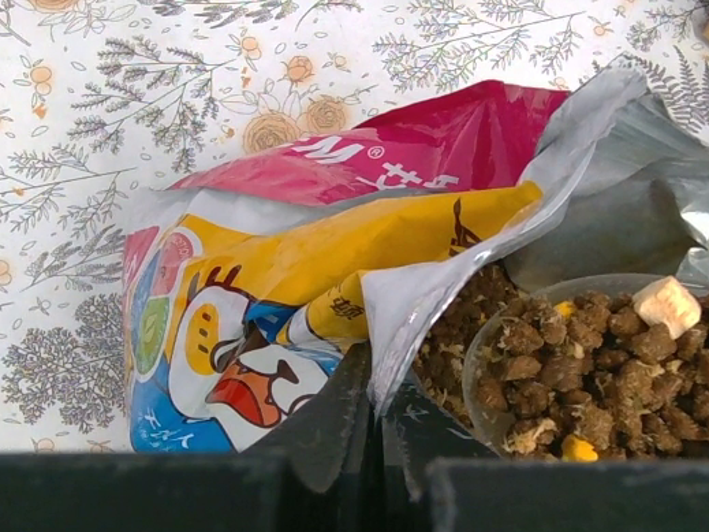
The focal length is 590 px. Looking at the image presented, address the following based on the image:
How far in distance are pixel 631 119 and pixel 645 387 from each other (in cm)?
6.6

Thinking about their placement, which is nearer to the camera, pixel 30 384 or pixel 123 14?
pixel 30 384

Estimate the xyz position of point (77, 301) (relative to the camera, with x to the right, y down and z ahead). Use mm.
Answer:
(-176, 23, 382)

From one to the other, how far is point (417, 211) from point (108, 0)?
366 mm

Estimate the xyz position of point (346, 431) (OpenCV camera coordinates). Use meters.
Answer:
(-0.001, 0.025, 0.089)

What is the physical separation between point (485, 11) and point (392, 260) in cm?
35.9

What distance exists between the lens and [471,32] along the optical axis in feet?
1.432

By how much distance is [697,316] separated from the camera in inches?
4.48

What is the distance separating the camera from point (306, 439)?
8.5cm

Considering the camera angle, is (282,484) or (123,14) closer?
(282,484)

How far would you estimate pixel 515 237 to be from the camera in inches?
4.63

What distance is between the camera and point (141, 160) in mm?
400

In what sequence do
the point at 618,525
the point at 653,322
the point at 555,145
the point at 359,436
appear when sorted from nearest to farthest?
the point at 618,525, the point at 359,436, the point at 653,322, the point at 555,145

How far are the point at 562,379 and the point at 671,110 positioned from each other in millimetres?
411

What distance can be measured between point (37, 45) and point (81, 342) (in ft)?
0.660

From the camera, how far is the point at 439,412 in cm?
9.7

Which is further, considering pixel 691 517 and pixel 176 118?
pixel 176 118

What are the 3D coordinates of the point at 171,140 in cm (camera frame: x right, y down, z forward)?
(-12.2, -8.4, 40.4)

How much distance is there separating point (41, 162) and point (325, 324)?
326 mm

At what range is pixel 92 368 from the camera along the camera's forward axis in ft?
1.233

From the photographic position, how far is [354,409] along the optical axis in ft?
0.323

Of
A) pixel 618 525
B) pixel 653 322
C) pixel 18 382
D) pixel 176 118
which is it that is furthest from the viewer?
pixel 176 118

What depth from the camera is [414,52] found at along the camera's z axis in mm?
430
